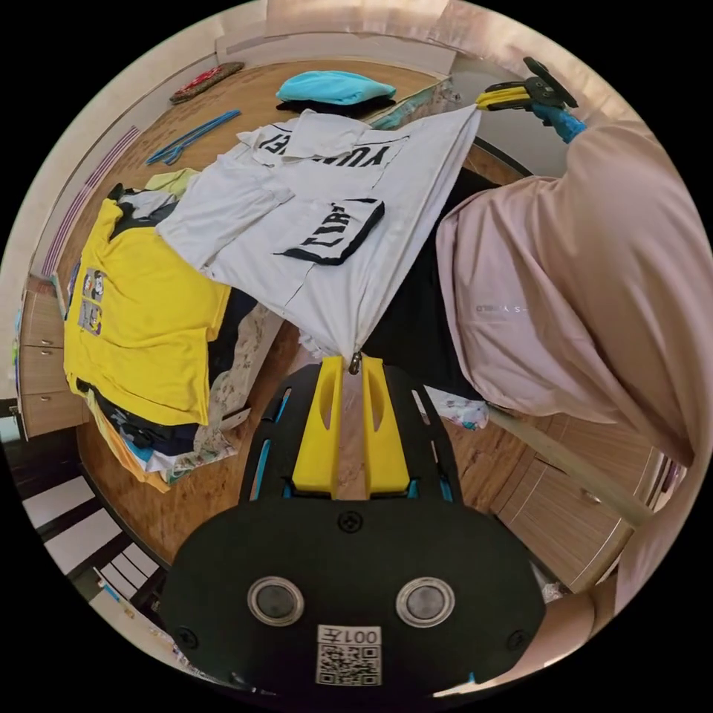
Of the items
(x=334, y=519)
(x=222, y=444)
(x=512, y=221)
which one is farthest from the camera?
(x=222, y=444)

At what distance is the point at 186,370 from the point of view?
1.043 ft

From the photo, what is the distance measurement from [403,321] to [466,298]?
8.6 centimetres

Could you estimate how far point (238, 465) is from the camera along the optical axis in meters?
0.879

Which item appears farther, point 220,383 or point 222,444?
point 222,444

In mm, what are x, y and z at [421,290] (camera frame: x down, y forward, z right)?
(-90, 249, 80)

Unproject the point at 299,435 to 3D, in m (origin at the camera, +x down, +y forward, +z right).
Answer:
(0.029, 0.076, -0.023)

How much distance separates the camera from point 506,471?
952 mm

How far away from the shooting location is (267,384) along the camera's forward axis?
87.4cm

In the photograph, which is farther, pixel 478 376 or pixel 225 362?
pixel 225 362

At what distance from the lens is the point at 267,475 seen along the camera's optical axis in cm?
6.1

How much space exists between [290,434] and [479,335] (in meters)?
0.230

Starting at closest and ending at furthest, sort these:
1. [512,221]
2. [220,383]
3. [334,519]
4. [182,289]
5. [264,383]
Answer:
[334,519] → [512,221] → [182,289] → [220,383] → [264,383]

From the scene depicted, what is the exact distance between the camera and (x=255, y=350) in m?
0.573

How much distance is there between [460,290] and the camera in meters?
0.230

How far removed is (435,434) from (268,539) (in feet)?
0.226

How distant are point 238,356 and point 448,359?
0.499 meters

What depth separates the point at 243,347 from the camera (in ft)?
1.623

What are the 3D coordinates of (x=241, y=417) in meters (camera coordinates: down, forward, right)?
(0.239, 0.794, -0.506)

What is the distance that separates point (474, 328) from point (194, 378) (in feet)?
1.565

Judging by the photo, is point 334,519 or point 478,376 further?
point 478,376

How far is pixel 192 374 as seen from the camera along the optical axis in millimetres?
328

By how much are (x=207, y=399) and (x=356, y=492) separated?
845mm
